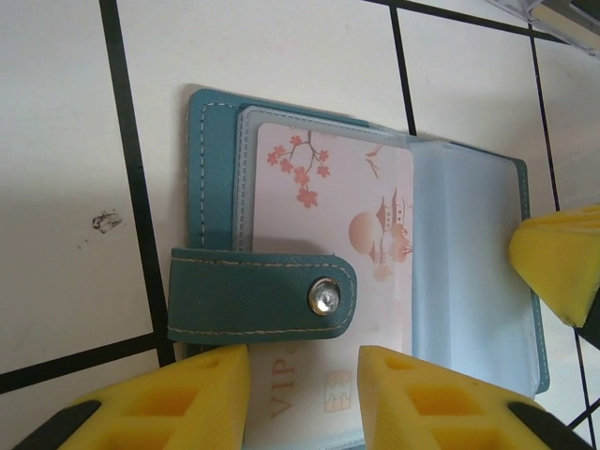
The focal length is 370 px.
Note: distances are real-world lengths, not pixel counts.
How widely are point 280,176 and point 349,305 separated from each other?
0.127ft

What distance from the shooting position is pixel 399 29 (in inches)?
5.54

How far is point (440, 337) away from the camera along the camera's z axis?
0.403 feet

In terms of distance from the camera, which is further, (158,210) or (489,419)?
(158,210)

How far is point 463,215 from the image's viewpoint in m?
0.13

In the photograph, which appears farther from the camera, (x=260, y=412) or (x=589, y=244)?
(x=589, y=244)

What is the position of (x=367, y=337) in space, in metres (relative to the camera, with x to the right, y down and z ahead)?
(0.021, 0.033, 0.109)

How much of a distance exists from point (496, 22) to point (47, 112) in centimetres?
19.0

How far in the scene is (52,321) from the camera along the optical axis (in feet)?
0.26

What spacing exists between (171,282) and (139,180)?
2.7 centimetres

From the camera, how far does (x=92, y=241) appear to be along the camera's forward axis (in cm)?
8.5

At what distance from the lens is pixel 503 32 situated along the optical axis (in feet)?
0.58

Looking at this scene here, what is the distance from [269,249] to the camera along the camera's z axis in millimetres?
96

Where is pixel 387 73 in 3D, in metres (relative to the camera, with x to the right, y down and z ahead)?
(0.033, -0.056, 0.136)

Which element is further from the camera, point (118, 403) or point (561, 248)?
point (561, 248)

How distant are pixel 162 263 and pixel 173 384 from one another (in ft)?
0.10

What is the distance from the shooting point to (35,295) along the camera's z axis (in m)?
0.08

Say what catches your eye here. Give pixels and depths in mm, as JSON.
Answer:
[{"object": "teal strap", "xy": [253, 295], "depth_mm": 88}]
